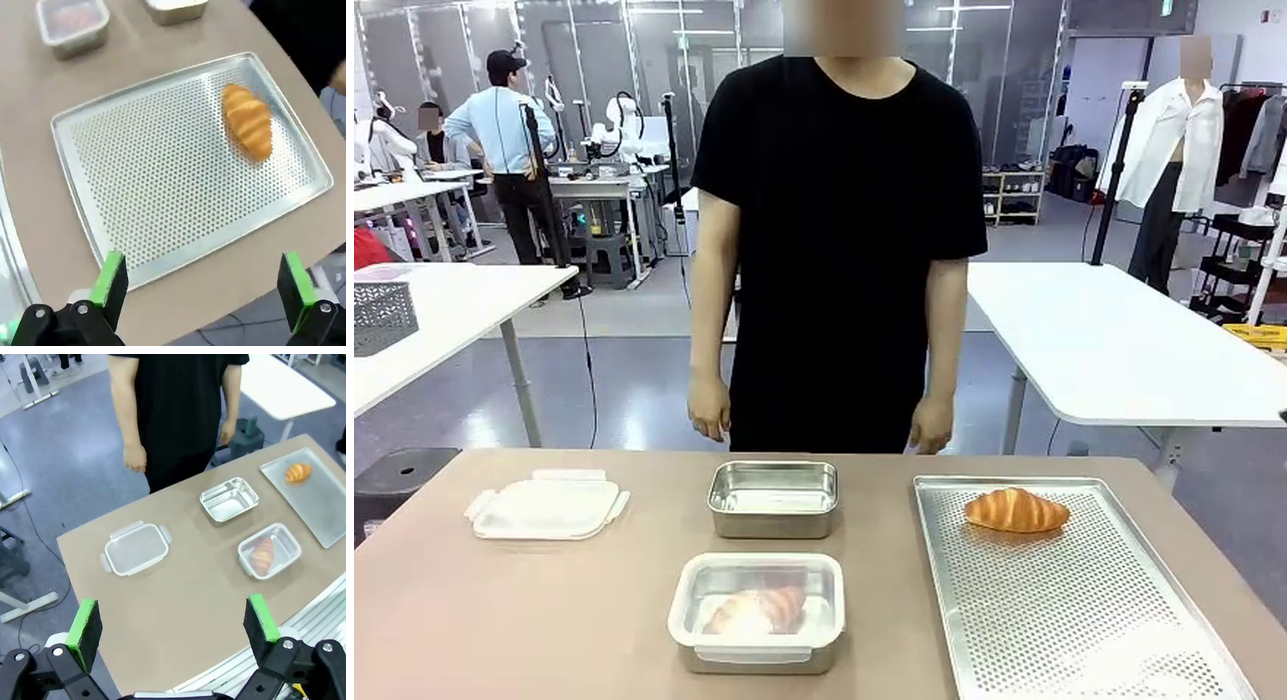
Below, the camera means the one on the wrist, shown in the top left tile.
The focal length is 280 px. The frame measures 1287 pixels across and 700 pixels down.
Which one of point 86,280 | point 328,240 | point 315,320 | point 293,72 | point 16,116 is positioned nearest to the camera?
point 315,320

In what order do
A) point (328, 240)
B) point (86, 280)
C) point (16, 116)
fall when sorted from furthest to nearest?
point (16, 116), point (328, 240), point (86, 280)

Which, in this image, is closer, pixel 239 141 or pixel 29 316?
pixel 29 316

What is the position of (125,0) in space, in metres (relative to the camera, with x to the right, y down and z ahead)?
(-0.121, -0.402, 0.566)

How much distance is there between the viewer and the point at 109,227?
403mm

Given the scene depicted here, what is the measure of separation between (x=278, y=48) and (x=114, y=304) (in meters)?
0.596

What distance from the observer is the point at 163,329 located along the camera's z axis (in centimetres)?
36.1

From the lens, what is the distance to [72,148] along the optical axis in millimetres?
439

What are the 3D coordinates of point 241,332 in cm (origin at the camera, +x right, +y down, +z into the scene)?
(31.0, 76.0, 115.1)

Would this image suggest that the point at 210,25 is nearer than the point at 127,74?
No

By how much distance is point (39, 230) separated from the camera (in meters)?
0.396

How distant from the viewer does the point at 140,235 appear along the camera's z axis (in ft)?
1.314

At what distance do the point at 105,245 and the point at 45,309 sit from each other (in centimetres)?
31.5

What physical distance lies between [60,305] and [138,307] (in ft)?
0.392

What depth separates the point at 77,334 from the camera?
0.278ft

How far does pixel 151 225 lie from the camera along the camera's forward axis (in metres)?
0.406

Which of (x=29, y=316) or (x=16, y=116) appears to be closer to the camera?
(x=29, y=316)

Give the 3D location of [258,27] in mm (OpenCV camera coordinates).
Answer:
(186, -332, 554)

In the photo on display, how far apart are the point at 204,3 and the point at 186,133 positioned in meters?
0.293

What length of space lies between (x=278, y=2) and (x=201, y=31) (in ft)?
0.932

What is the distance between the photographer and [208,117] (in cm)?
46.7

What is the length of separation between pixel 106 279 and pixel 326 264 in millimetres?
1249

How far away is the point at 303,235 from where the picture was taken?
41.0 cm
